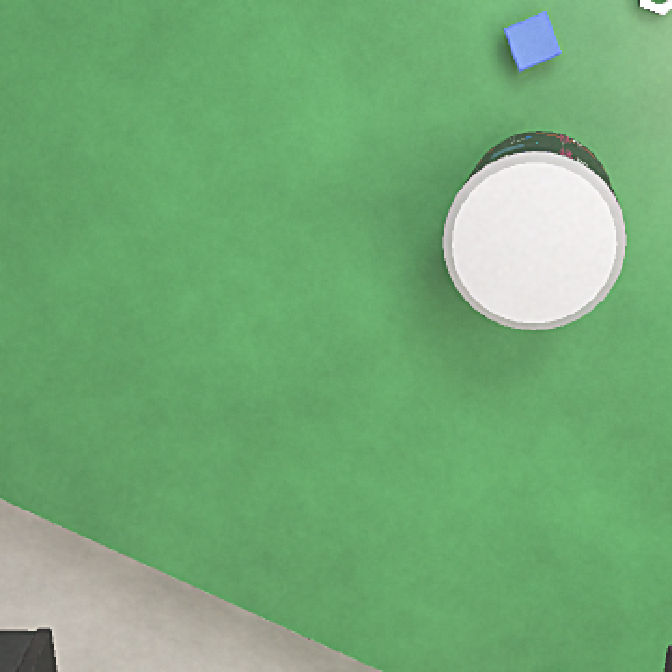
How far is it from the fingertips to the cube? Give it in m. Digits only.
0.384
Can you tell which is nearer the fingertips, the can or the spot at column 557, row 458?
can
Robot, how far forward along the gripper's pointing direction is the spot at column 531, row 111 from your fingertips? Give it in m. Digits only.
0.392
Could you tell me how far to the left or right the spot at column 531, row 111 is from the fingers? Give it in m. Digits only. Positive means right.
+0.078
